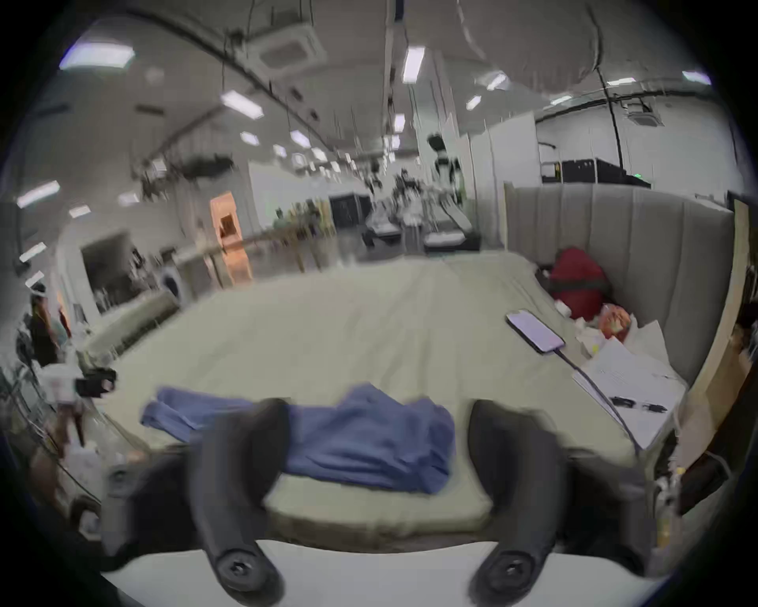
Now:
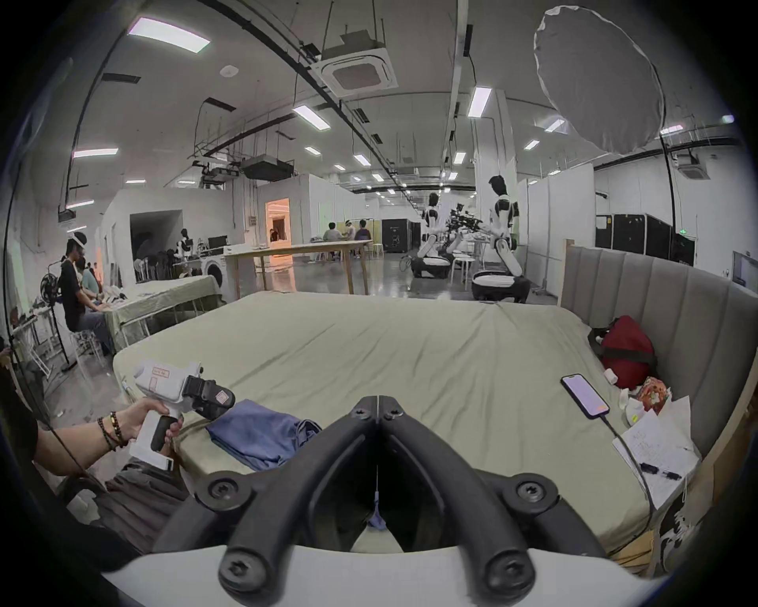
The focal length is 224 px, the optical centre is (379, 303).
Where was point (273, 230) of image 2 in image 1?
[222, 229]
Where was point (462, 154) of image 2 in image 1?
[402, 119]
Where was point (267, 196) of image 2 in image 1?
[211, 194]
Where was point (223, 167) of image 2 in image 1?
[162, 176]
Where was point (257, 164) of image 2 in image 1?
[196, 164]
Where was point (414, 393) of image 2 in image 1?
[347, 355]
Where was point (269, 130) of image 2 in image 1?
[202, 127]
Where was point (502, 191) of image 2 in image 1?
[441, 148]
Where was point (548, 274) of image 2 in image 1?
[499, 225]
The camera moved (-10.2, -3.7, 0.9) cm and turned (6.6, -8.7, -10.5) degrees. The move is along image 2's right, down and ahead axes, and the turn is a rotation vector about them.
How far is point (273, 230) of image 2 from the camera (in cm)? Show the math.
Match in image 1: (222, 229)
Lens distortion: too large to triangulate
Depth: about 750.1 cm
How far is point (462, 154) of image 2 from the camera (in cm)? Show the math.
Match in image 1: (402, 119)
Lens distortion: too large to triangulate
Depth: about 565.8 cm
